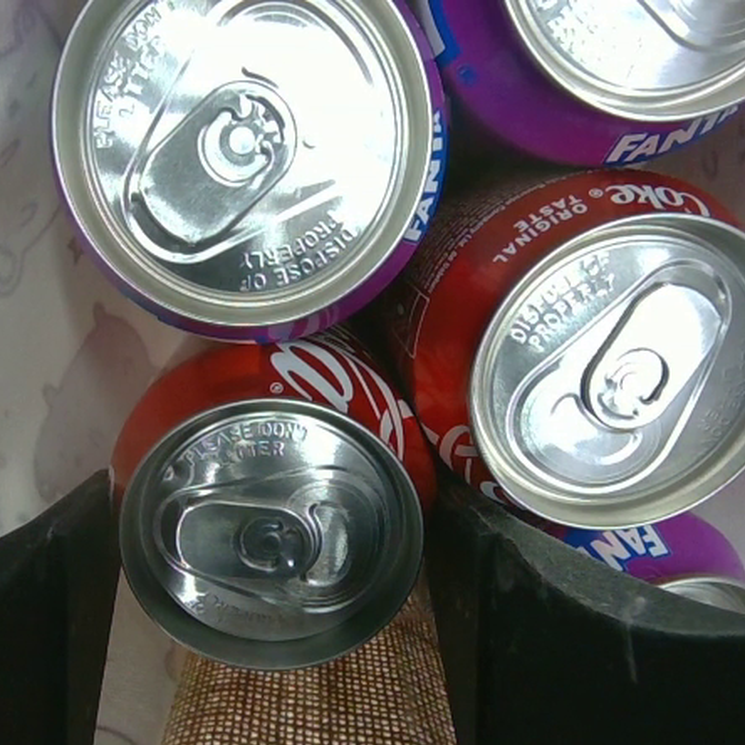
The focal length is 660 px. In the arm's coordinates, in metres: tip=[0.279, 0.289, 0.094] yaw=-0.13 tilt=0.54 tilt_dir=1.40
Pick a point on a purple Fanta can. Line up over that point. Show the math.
Purple Fanta can: at (576, 83)
Going straight down, the gripper lands at: (274, 481)
Offset right in the image ≈ 0.043 m
Offset up in the image ≈ 0.078 m
Image right, in the arm's axes = (cos(yaw), sin(yaw)) = (cos(-0.13), sin(-0.13)) = (0.992, -0.130)
Image up, in the arm's axes = (-sin(yaw), cos(yaw)) = (0.130, 0.992)
Move = offset right · image right + offset up · image up = 0.043 · (0.992, -0.130) + 0.078 · (0.130, 0.992) = (0.053, 0.072) m
Target = tip + move = (0.279, 0.289) + (0.053, 0.072) = (0.332, 0.361) m
Length of the move = √(0.053² + 0.072²) = 0.089 m
Lined up before moving (within 0.02 m)? 0.089 ≥ 0.02, so no
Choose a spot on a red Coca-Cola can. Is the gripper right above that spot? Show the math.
Red Coca-Cola can: at (274, 468)
Going straight down, the gripper lands at: (274, 481)
Offset right in the image ≈ 0.000 m
Offset up in the image ≈ 0.019 m
Image right, in the arm's axes = (cos(yaw), sin(yaw)) = (cos(-0.13), sin(-0.13)) = (0.992, -0.130)
Image up, in the arm's axes = (-sin(yaw), cos(yaw)) = (0.130, 0.992)
Move = offset right · image right + offset up · image up = 0.000 · (0.992, -0.130) + 0.019 · (0.130, 0.992) = (0.002, 0.019) m
Target = tip + move = (0.279, 0.289) + (0.002, 0.019) = (0.281, 0.308) m
Length of the move = √(0.002² + 0.019²) = 0.019 m
Lined up (within 0.02 m)? 0.019 < 0.02, so yes
